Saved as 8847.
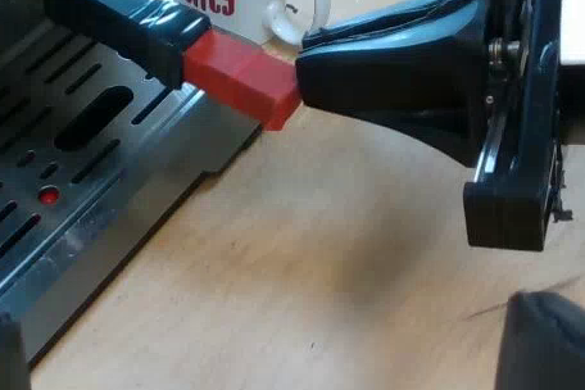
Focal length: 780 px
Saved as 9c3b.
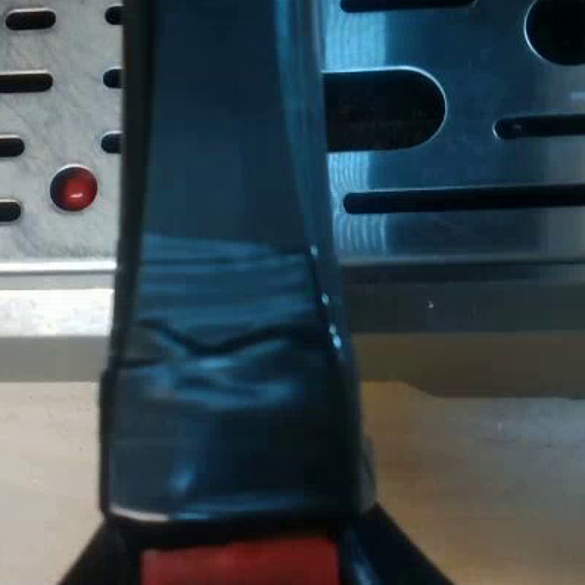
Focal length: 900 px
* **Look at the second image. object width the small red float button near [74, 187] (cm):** 1.1
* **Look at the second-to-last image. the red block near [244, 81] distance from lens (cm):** 29.4
